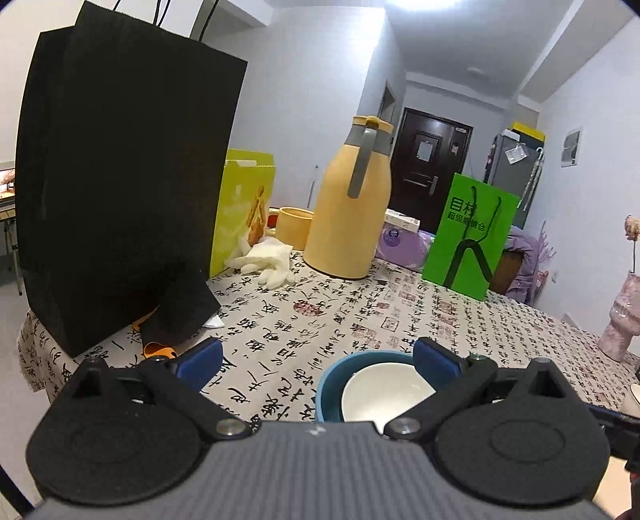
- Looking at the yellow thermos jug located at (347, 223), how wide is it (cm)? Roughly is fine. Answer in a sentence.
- In reality, the yellow thermos jug located at (347, 223) is 14 centimeters wide.
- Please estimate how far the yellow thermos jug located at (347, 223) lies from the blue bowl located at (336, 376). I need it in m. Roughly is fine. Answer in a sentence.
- The yellow thermos jug located at (347, 223) and the blue bowl located at (336, 376) sit about 0.38 meters from each other.
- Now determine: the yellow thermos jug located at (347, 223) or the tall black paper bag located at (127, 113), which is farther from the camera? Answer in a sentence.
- Ranking the yellow thermos jug located at (347, 223) and the tall black paper bag located at (127, 113) by depth, the farther comes out as the yellow thermos jug.
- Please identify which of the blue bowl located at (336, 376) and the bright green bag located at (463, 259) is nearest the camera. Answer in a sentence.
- In the comparison between the blue bowl located at (336, 376) and the bright green bag located at (463, 259), the closer to the camera is the blue bowl.
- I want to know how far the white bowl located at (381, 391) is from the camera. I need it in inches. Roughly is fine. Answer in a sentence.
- The distance between the lens and the white bowl located at (381, 391) is 10 inches.
